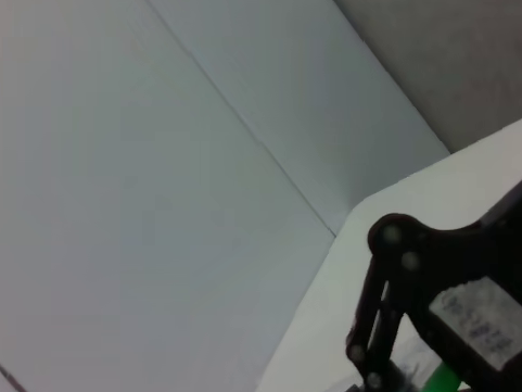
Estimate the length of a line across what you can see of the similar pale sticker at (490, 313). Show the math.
True size ≈ 1.7 cm
Endpoints: (466, 342), (508, 294)
Apparent size = √((508 − 466)² + (342 − 294)²) = 64 px
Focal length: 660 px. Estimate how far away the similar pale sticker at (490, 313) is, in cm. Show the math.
Distance = focal length × true size / apparent size = 660 × 1.7 / 64 = 17.5 cm
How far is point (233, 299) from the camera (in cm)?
58.8
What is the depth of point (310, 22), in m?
0.86
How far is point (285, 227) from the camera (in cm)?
66.9
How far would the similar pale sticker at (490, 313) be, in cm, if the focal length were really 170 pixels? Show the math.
Distance = focal length × true size / apparent size = 170 × 1.7 / 64 = 4.5 cm
